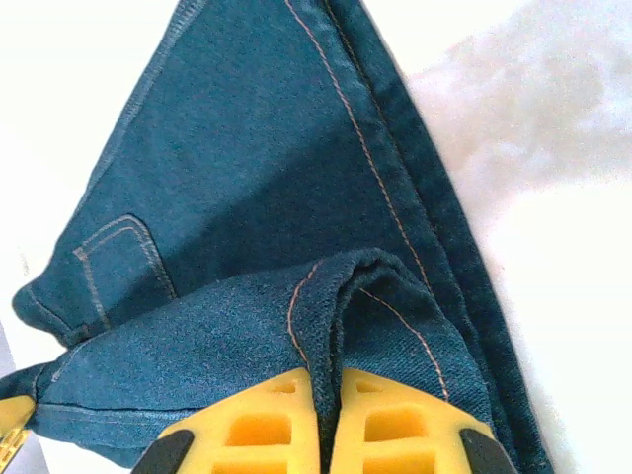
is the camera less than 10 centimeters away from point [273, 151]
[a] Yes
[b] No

b

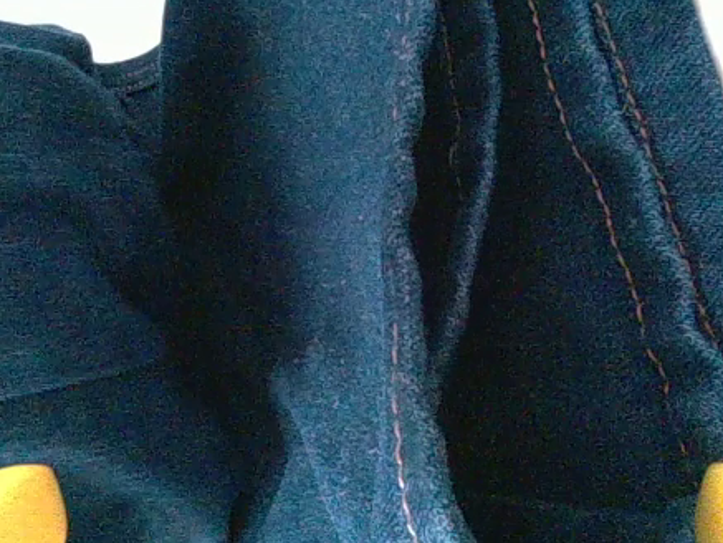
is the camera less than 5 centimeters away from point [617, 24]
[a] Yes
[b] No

b

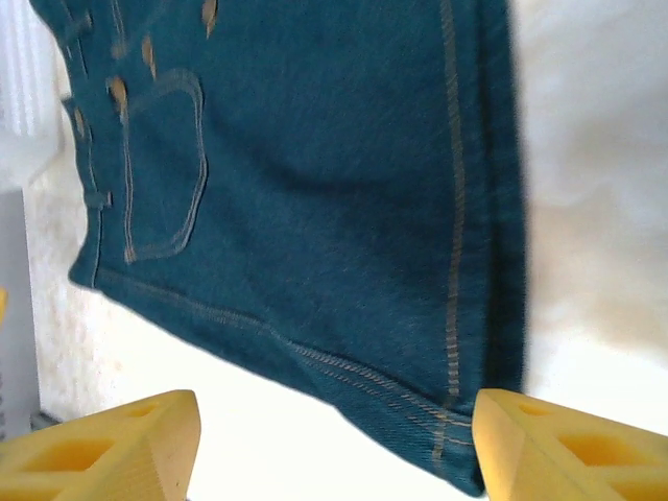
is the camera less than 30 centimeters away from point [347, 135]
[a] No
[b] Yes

b

